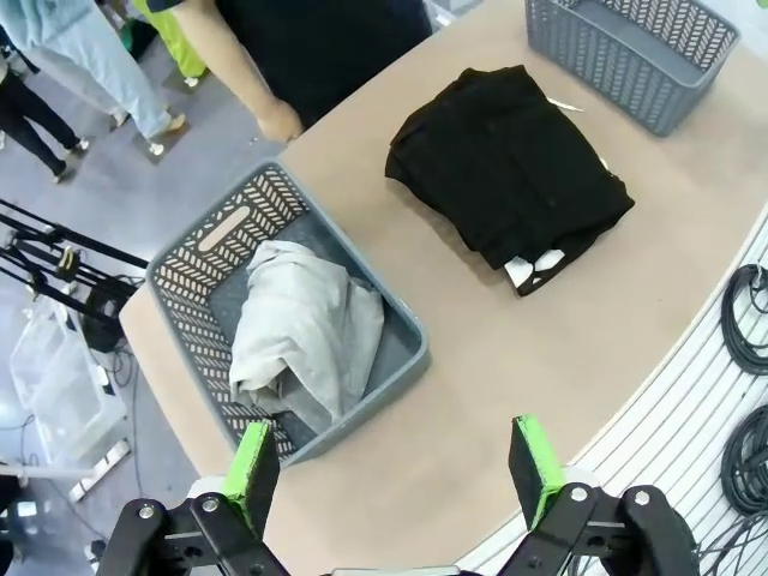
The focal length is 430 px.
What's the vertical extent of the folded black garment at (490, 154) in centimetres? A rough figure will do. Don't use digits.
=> Eleven centimetres
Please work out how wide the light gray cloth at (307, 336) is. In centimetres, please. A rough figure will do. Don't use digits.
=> Sixteen centimetres
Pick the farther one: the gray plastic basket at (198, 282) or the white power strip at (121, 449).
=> The white power strip
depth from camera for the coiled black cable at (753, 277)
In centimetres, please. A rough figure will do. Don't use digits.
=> Fifty-four centimetres
